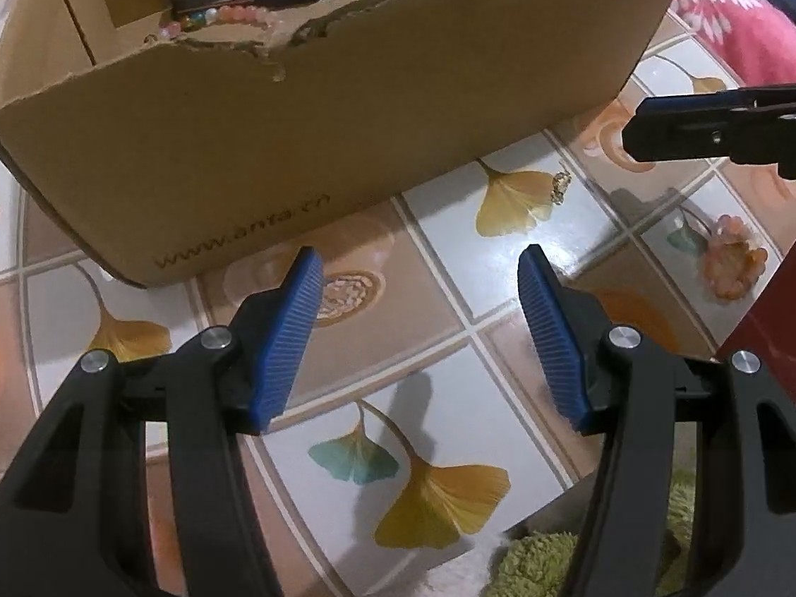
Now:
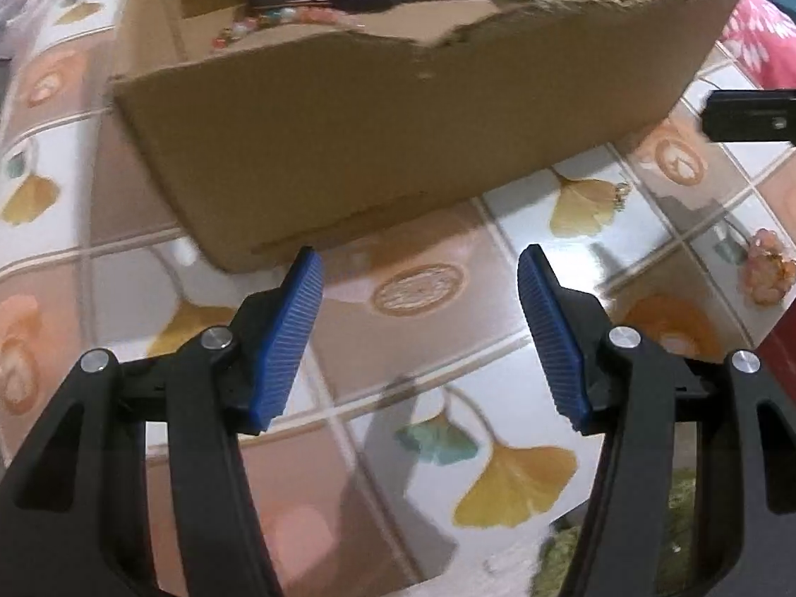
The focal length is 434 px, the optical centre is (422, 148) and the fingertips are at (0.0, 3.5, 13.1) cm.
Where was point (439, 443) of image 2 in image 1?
[356, 461]
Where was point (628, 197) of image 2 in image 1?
[568, 188]
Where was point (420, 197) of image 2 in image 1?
[328, 201]
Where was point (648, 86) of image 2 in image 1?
[589, 65]
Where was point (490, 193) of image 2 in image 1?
[411, 192]
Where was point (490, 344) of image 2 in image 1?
[408, 356]
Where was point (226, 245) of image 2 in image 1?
[131, 261]
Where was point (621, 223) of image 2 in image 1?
[559, 218]
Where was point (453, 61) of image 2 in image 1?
[326, 55]
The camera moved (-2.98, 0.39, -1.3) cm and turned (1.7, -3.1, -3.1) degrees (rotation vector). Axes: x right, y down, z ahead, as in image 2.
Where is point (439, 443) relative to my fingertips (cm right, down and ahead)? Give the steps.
In image 1: (356, 461)
Lens distortion: too large to triangulate
Depth by eye ≈ 13.6 cm
Right of the camera ≈ 0.7 cm
Down from the camera ≈ 11.1 cm
Offset = (right, down, depth) - fingertips = (0.7, 11.1, 13.6) - (0.0, 3.5, 13.1) = (0.7, 7.6, 0.5) cm
Would the fingertips close on that exact spot? no
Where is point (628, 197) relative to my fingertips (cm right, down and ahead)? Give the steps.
In image 1: (568, 188)
Lens distortion: too large to triangulate
Depth by eye ≈ 22.4 cm
Right of the camera ≈ 11.6 cm
Down from the camera ≈ 2.7 cm
Offset = (right, down, depth) - fingertips = (11.6, 2.7, 22.4) - (0.0, 3.5, 13.1) = (11.6, -0.8, 9.3) cm
Would the fingertips close on that exact spot? no
